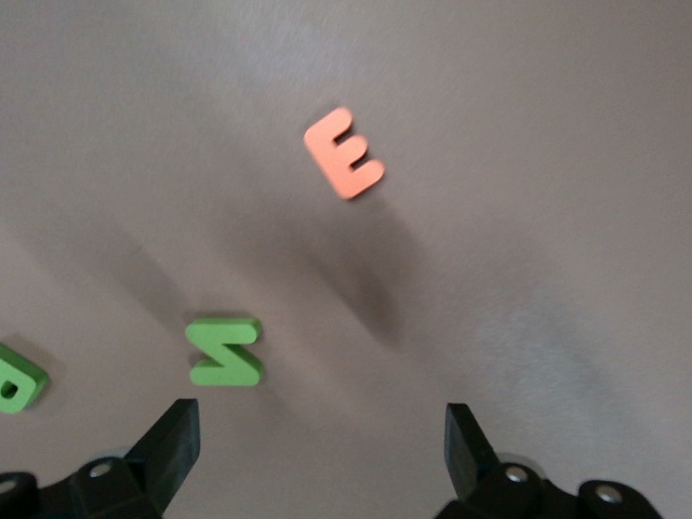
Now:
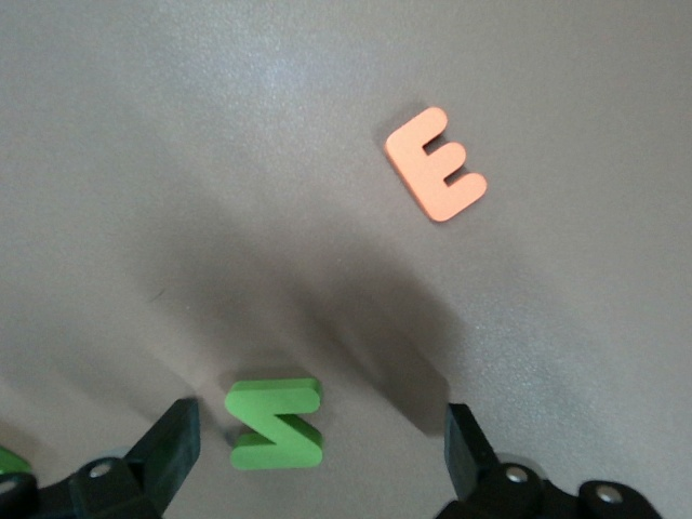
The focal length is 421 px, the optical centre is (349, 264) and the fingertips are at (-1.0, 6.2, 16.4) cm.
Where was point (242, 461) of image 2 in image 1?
[198, 378]
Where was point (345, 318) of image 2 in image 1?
[278, 273]
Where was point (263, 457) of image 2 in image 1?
[214, 376]
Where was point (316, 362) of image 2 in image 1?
[256, 306]
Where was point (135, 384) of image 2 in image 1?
[122, 317]
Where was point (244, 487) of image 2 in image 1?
[203, 400]
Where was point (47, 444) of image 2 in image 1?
[58, 359]
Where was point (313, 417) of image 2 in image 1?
[252, 346]
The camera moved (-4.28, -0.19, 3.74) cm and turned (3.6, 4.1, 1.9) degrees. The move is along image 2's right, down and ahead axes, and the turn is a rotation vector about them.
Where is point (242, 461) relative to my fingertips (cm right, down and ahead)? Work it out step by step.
In image 1: (198, 378)
Lens distortion: small
With the camera's turn undone = (198, 378) rotated by (-3.6, -4.1, -1.9) degrees = (164, 416)
Shift in x = 164 - 242 = -78 px
Pixels from centre = 164 - 349 = -185 px
Depth = (focal length * move right - pixels from centre * move ahead) / shift = (421 * (-4.28) - (-185) * 3.74) / (-78) = (-1801.88 - (-691.9)) / (-78) = -1109.98 / (-78) = 14.2 cm
Right of the camera = (x - centre x) * depth / focal length = (242 - 349) * 14.2 / 421 = -3.6 cm
Down from the camera = (y - centre y) * depth / focal length = (461 - 264) * 14.2 / 421 = 6.6 cm
Offset = (right, down, depth) - fingertips = (-3.6, 6.6, 14.2) - (-1.0, 6.2, 16.4) = (-2.6, 0.4, -2.2) cm
If I closed now, would that point be between the fingertips? maybe
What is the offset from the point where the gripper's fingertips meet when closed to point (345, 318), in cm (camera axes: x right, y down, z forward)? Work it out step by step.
In image 1: (278, 273)
Lens distortion: small
With the camera's turn undone = (278, 273) rotated by (-3.6, -4.1, -1.9) degrees = (247, 303)
Shift in x = 247 - 345 = -98 px
Pixels from centre = 247 - 349 = -102 px
Depth = (focal length * move right - pixels from centre * move ahead) / shift = (421 * (-4.28) - (-102) * 3.74) / (-98) = (-1801.88 - (-381.48)) / (-98) = -1420.4 / (-98) = 14.5 cm
Right of the camera = (x - centre x) * depth / focal length = (345 - 349) * 14.5 / 421 = -0.1 cm
Down from the camera = (y - centre y) * depth / focal length = (318 - 264) * 14.5 / 421 = 1.9 cm
Offset = (right, down, depth) - fingertips = (-0.1, 1.9, 14.5) - (-1.0, 6.2, 16.4) = (0.9, -4.3, -1.9) cm
If I closed now, would that point be between the fingertips? no
